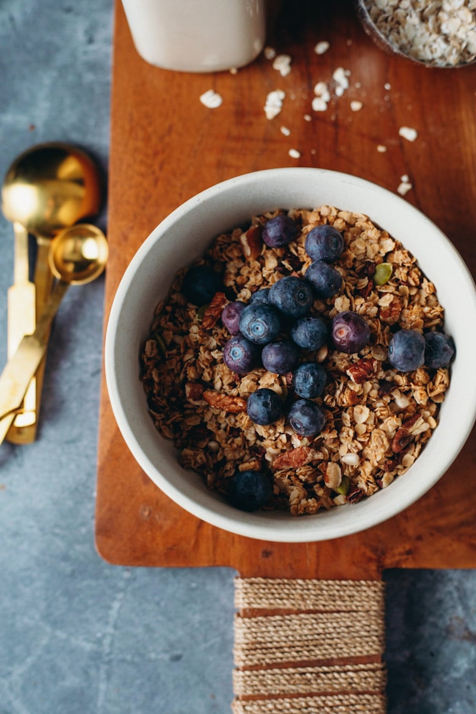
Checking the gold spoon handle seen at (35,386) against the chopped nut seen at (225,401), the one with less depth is the chopped nut.
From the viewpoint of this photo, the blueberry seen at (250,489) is 0.34m away.
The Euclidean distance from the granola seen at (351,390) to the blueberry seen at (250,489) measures 0.05m.
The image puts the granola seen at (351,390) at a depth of 0.33m.
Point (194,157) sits 0.39m from the camera.
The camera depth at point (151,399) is 0.34m.
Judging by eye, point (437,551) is 0.38m from the camera.
